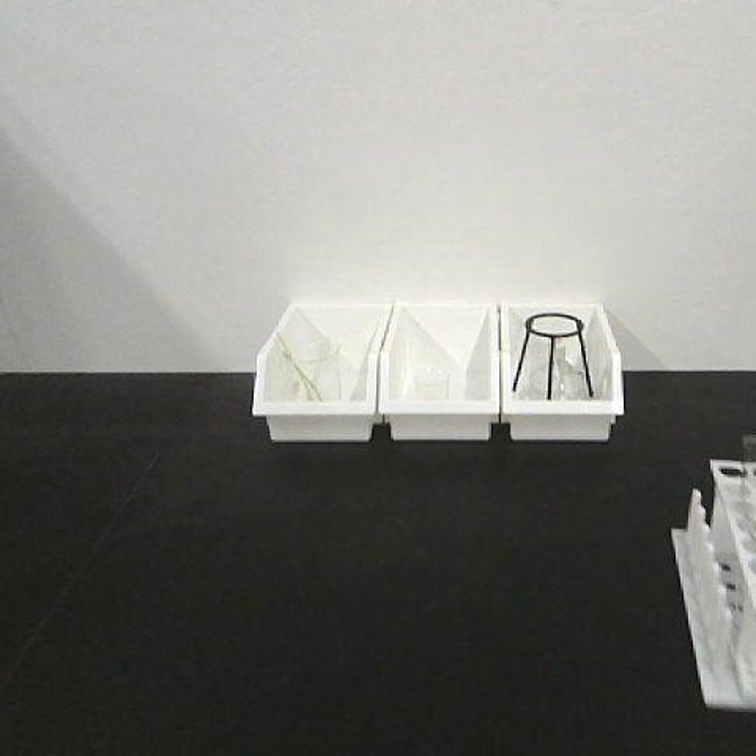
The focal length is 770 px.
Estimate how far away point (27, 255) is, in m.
1.134
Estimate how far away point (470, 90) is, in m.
1.046
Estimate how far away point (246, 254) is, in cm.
114.4
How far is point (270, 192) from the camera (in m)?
1.106
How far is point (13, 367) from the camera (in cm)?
121.1
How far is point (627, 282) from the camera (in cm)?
116.0
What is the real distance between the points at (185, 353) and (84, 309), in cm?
15.8
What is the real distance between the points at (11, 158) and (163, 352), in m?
0.335
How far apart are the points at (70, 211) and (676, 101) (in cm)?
87.1
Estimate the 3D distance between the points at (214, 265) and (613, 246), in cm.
59.0
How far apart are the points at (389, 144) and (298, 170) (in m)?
0.136
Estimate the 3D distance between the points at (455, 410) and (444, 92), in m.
0.432
